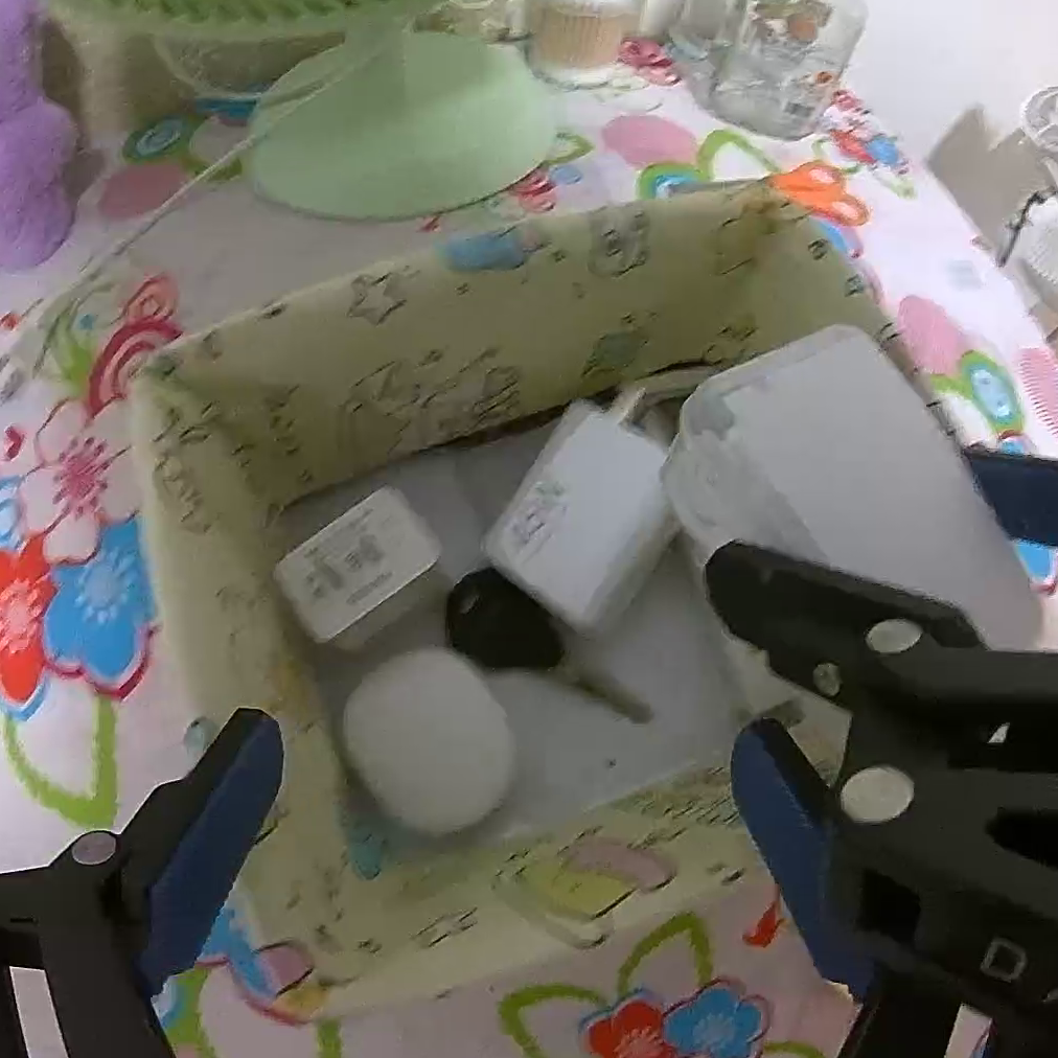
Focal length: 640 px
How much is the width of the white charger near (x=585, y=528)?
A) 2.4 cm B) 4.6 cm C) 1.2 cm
B
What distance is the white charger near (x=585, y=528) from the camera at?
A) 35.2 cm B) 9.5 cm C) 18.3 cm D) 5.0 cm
C
